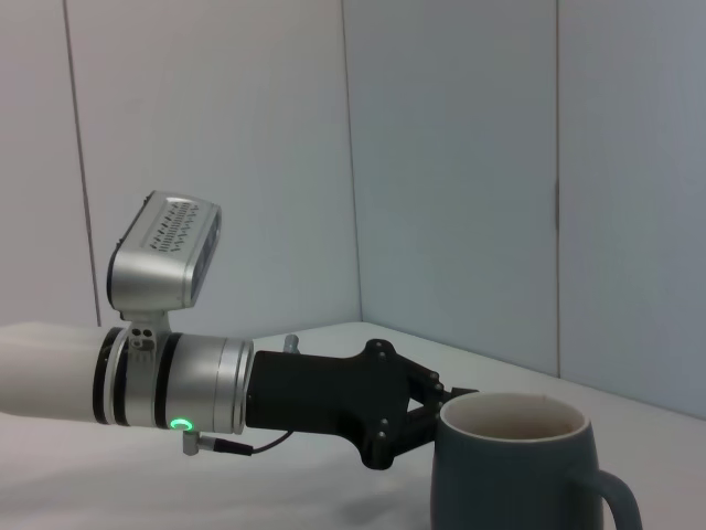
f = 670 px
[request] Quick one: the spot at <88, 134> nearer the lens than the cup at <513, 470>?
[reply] no
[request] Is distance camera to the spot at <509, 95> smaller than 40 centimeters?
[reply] no
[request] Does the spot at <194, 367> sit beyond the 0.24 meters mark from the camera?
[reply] yes
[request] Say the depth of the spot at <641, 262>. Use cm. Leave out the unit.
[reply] 61.8
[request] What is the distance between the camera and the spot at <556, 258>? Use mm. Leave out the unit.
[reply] 703
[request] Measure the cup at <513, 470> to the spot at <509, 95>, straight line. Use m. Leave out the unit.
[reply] 0.505
